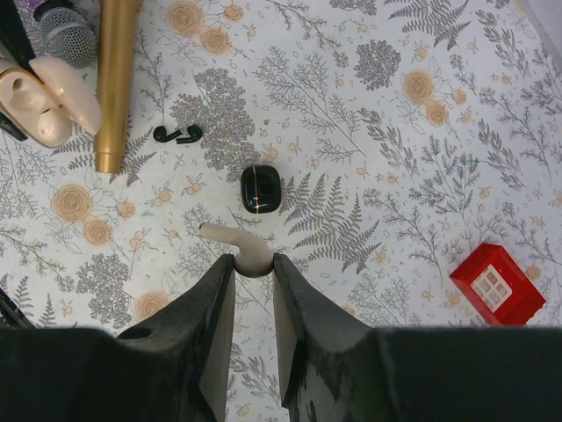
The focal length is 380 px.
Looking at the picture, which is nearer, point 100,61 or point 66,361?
point 66,361

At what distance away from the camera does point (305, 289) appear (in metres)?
0.104

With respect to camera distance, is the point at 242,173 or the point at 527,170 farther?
the point at 527,170

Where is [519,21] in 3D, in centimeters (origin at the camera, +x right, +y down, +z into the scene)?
(30.5, -24.3, 50.8)

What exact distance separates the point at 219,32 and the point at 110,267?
29.0 centimetres

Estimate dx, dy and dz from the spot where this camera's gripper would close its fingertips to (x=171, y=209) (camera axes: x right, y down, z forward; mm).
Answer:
(-112, -21, 270)

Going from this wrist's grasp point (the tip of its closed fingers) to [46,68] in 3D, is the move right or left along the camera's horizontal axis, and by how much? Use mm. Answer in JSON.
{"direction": "left", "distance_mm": 106}

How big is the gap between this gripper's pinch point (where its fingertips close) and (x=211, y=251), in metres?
0.290

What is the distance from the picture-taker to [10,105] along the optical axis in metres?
0.183

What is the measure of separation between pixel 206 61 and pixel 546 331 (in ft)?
1.442

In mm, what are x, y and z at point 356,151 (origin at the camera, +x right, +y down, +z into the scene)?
(90, -71, 464)

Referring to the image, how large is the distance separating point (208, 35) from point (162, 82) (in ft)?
0.243

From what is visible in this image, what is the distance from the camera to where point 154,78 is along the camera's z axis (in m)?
0.411

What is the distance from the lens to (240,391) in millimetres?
441

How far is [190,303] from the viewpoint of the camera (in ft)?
0.299

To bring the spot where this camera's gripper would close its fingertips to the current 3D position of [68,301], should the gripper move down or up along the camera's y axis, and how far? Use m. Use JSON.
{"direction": "down", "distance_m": 0.079}

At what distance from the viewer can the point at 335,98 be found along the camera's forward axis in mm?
456

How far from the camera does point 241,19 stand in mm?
430

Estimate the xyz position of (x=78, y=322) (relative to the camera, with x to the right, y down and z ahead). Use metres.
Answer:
(-0.223, 0.122, 0.400)

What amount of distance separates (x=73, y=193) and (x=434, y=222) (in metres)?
0.428

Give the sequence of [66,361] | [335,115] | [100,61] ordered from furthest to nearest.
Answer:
[335,115] > [100,61] > [66,361]

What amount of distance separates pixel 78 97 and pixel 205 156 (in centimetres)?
23.1

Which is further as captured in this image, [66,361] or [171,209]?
[171,209]

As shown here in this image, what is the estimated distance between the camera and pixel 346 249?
465 mm

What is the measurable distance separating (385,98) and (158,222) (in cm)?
30.8

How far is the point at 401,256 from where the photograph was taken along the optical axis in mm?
481

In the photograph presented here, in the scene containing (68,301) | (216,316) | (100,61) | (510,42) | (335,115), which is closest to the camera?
(216,316)
